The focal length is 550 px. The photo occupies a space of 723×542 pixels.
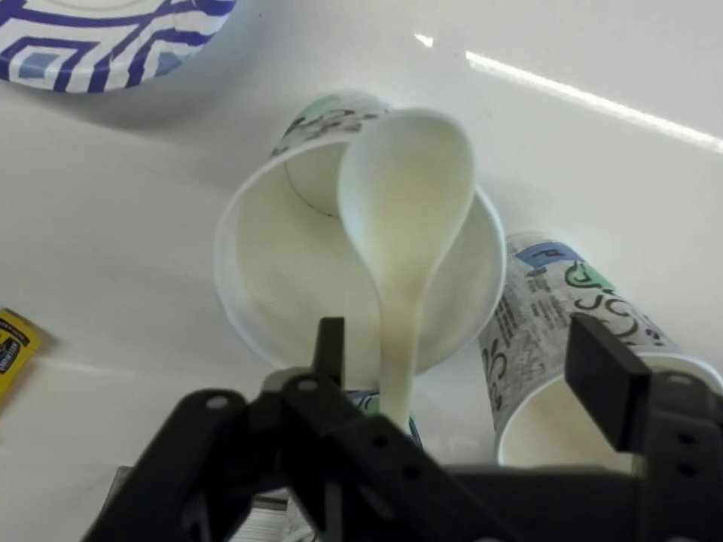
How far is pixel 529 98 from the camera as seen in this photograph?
0.827 feet

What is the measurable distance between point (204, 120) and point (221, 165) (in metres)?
0.02

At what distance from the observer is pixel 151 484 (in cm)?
9.1

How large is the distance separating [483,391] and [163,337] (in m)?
0.20

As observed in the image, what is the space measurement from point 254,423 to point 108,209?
0.20 meters

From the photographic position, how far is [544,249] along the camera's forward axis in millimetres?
263

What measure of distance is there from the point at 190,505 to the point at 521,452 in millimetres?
178

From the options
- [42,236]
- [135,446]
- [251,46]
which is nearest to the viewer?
[251,46]

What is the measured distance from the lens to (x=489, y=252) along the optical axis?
16.7 centimetres

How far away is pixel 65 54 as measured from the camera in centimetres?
20.4

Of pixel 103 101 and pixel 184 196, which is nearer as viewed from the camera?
pixel 103 101

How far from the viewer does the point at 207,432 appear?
104mm

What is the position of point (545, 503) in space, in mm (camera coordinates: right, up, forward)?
(29, -37, 88)

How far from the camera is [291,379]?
0.12 m

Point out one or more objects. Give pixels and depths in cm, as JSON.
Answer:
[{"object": "spoon", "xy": [406, 185], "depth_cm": 14.2}]

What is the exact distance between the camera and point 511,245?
27.7cm

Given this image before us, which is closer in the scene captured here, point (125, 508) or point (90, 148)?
point (125, 508)

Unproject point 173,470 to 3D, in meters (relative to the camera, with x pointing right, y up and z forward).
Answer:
(-0.032, -0.034, 0.094)
